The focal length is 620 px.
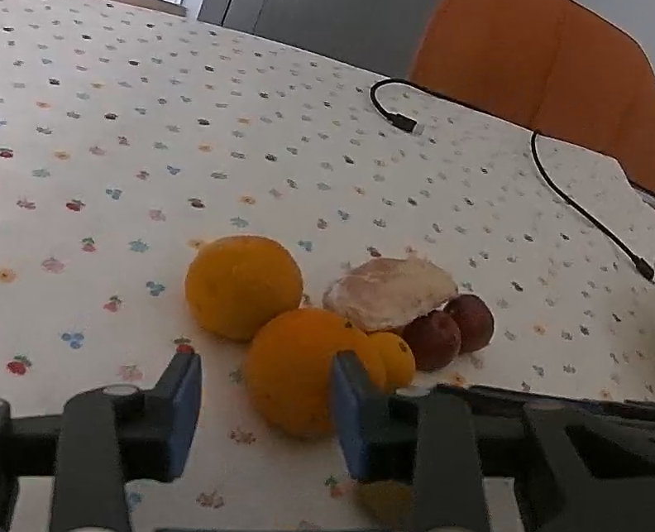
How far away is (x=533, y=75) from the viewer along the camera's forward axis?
0.80 metres

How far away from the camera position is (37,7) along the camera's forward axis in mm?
383

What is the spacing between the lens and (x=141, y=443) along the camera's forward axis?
0.10 metres

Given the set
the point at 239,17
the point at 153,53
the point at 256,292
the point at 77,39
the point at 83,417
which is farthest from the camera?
the point at 239,17

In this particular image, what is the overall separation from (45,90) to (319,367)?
226 mm

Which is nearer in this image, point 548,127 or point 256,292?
point 256,292

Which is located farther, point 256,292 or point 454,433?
point 256,292

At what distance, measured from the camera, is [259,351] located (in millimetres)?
181

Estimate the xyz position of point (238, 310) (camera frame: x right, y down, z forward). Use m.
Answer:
(-0.028, 0.014, 0.196)

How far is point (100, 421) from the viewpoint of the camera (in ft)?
0.29

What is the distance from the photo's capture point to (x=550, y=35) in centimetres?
79.9

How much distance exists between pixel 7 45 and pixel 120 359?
0.25 meters

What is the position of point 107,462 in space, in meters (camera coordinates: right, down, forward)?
(-0.029, 0.027, 0.078)

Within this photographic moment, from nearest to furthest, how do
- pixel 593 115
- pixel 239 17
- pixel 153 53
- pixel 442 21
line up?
1. pixel 153 53
2. pixel 442 21
3. pixel 593 115
4. pixel 239 17

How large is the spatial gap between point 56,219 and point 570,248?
330 millimetres

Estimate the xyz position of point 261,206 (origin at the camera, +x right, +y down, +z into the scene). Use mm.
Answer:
(-31, -28, 290)

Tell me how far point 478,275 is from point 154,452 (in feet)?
0.82

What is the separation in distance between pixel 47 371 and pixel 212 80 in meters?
0.27

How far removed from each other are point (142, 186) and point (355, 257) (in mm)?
103

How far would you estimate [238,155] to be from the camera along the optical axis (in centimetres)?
31.9

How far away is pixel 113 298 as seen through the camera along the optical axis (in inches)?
8.02

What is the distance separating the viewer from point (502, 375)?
10.34 inches

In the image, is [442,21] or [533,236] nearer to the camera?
[533,236]
